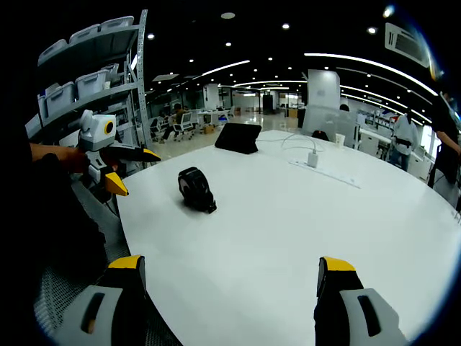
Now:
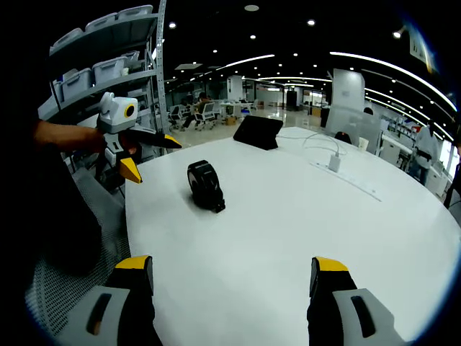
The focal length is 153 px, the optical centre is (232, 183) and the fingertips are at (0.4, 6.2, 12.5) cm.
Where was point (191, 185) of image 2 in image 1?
[182, 191]
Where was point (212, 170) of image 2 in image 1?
[201, 175]
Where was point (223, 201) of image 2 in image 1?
[214, 203]
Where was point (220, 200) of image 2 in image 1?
[211, 202]
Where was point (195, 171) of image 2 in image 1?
[186, 177]
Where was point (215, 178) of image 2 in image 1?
[205, 182]
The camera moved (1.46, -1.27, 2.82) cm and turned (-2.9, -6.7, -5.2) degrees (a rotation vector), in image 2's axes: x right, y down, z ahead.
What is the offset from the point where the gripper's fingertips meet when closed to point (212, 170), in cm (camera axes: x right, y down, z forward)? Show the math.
Same point in image 1: (201, 175)
Lens distortion: small
Corrected for the turn = (201, 175) rotated by (2.9, 6.7, 5.2) degrees = (220, 165)
Parallax in x = 220 - 212 = 8 px, too small to triangulate
Depth: about 30.0 cm
Right of the camera = (x - centre x) * depth / focal length = (212 - 232) * 30.0 / 153 = -3.9 cm
Down from the camera = (y - centre y) * depth / focal length = (170 - 183) * 30.0 / 153 = -2.5 cm
Offset = (right, down, depth) - fingertips = (-3.9, -2.5, 30.0) - (0.4, 6.2, 12.5) = (-4.3, -8.7, 17.5) cm
Is that point where the fingertips would close? no
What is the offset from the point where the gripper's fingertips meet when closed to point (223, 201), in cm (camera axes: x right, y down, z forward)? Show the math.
Same point in image 1: (214, 203)
Lens distortion: small
Corrected for the turn = (214, 203) rotated by (2.9, 6.7, 5.2) degrees = (231, 194)
Parallax in x = 231 - 223 = 8 px, too small to triangulate
Depth: about 31.2 cm
Right of the camera = (x - centre x) * depth / focal length = (223 - 232) * 31.2 / 153 = -1.8 cm
Down from the camera = (y - centre y) * depth / focal length = (201 - 183) * 31.2 / 153 = 3.7 cm
Offset = (right, down, depth) - fingertips = (-1.8, 3.7, 31.2) - (0.4, 6.2, 12.5) = (-2.2, -2.5, 18.7) cm
Is that point where the fingertips would close? no
